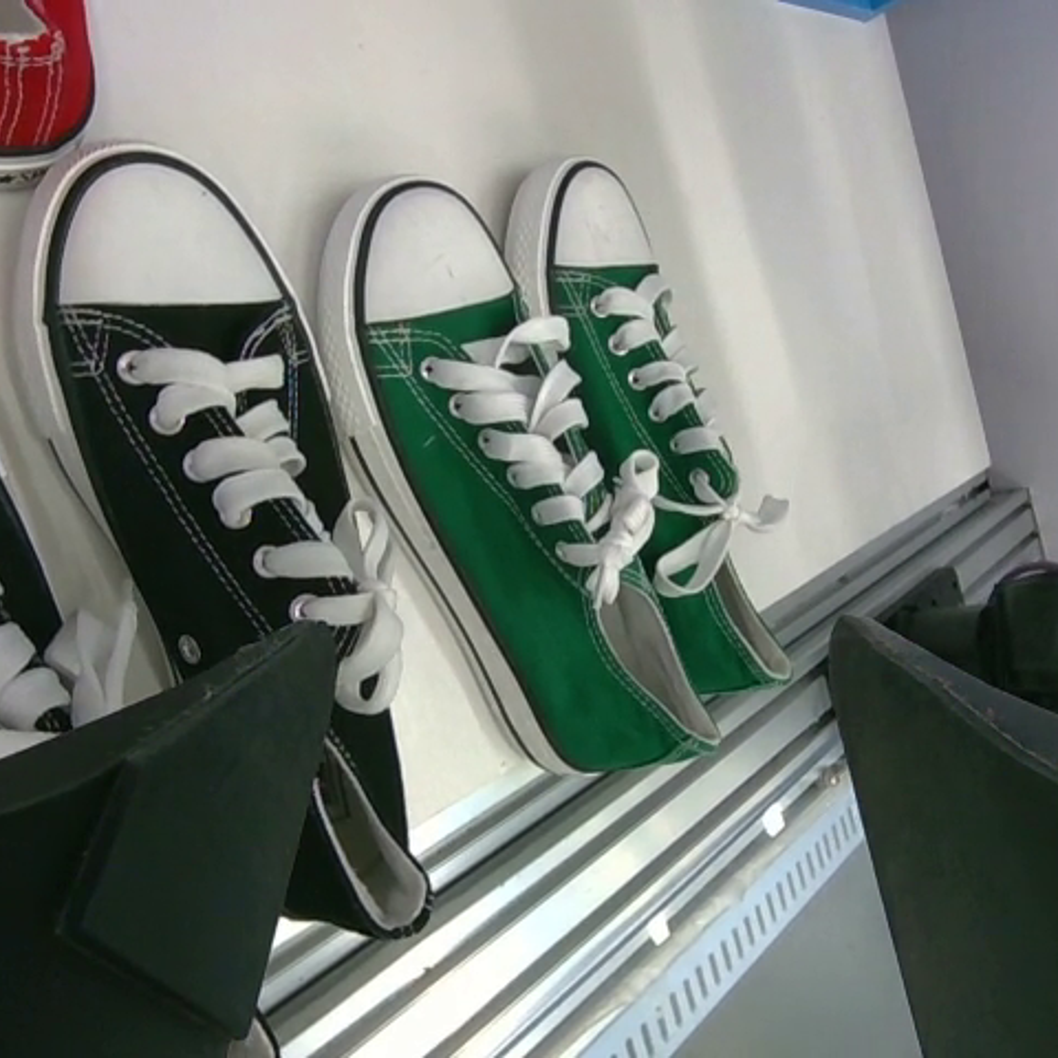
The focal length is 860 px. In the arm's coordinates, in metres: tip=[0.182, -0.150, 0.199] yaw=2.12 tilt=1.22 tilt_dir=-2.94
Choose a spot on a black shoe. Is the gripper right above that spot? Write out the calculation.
Black shoe: pixel (177, 386)
Spot straight below the gripper: (203, 674)
Error right in the image ≈ -0.033 m
Error up in the image ≈ 0.076 m
Image right, in the arm's axes = (cos(yaw), sin(yaw)) = (cos(2.12), sin(2.12)) = (-0.522, 0.853)
Image up, in the arm's axes = (-sin(yaw), cos(yaw)) = (-0.853, -0.522)
Move = error right × image right + error up × image up = -0.033 × (-0.522, 0.853) + 0.076 × (-0.853, -0.522) = (-0.048, -0.068) m
Target = tip + move = (0.182, -0.150) + (-0.048, -0.068) = (0.134, -0.218) m
Distance to move = √((-0.048)² + (-0.068)²) = 0.083 m
Lined up (within 0.02 m)? 0.083 ≥ 0.02, so no
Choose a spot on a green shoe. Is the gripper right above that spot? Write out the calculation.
Green shoe: pixel (461, 419)
Spot straight below the gripper: (203, 674)
Error right in the image ≈ 0.073 m
Error up in the image ≈ 0.096 m
Image right, in the arm's axes = (cos(yaw), sin(yaw)) = (cos(2.12), sin(2.12)) = (-0.522, 0.853)
Image up, in the arm's axes = (-sin(yaw), cos(yaw)) = (-0.853, -0.522)
Move = error right × image right + error up × image up = 0.073 × (-0.522, 0.853) + 0.096 × (-0.853, -0.522) = (-0.120, 0.012) m
Target = tip + move = (0.182, -0.150) + (-0.120, 0.012) = (0.062, -0.138) m
Distance to move = √((-0.120)² + 0.012²) = 0.121 m
Lined up (within 0.02 m)? 0.121 ≥ 0.02, so no
